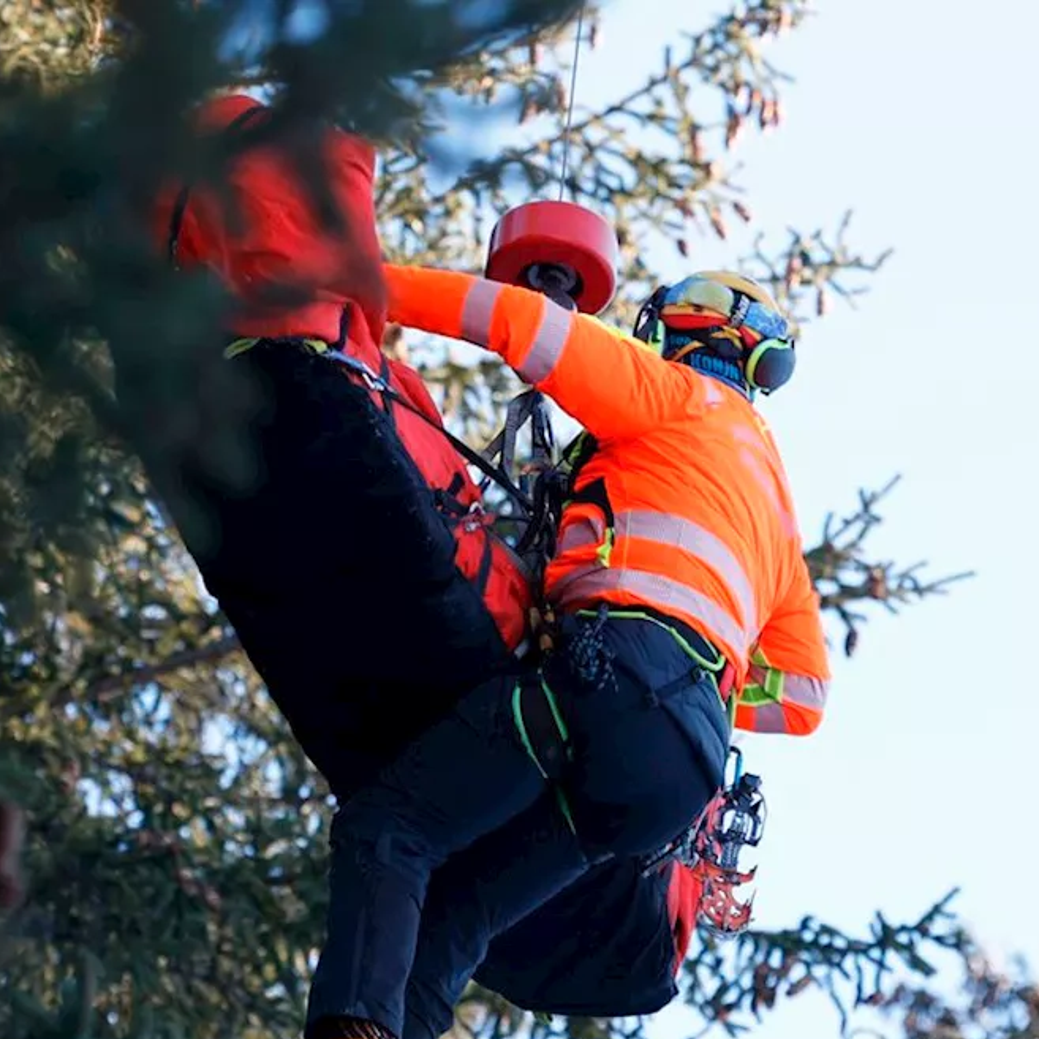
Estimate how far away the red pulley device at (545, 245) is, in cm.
1347.0
